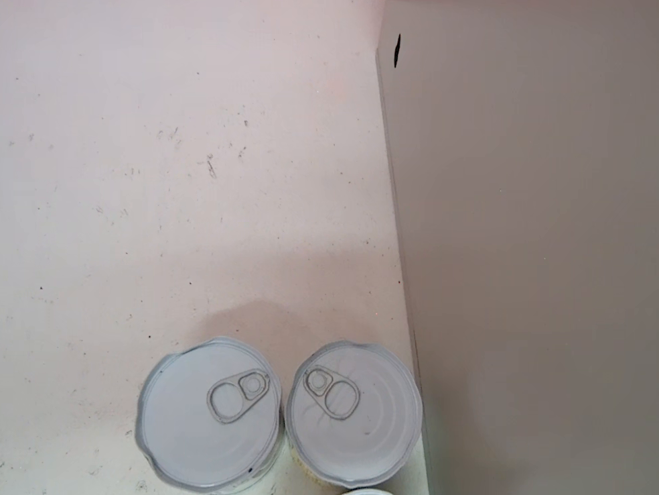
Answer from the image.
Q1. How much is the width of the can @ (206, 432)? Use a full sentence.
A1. A grasp on the can @ (206, 432) requires a jaw opening of about 0.073 m.

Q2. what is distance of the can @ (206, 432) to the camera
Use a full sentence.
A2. The depth at the can @ (206, 432) is 0.231 m.

